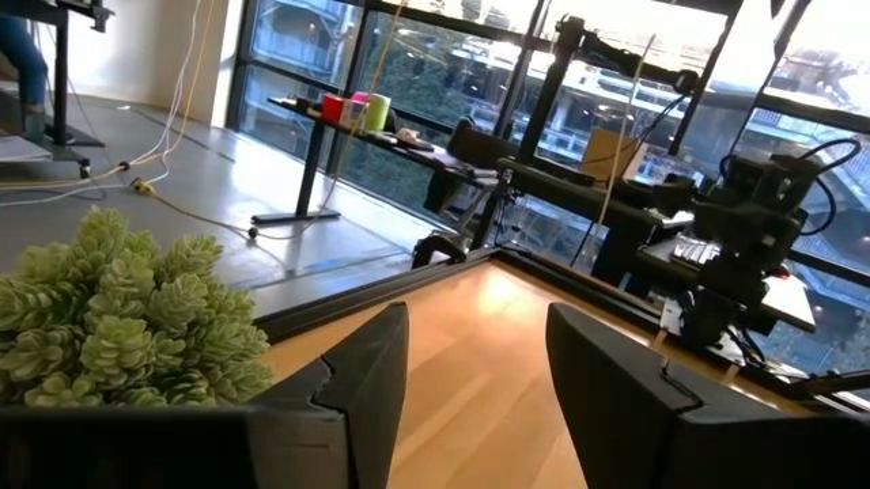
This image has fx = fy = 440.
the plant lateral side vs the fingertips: Left.
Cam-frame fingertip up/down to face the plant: Down.
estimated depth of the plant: 17.2 cm.
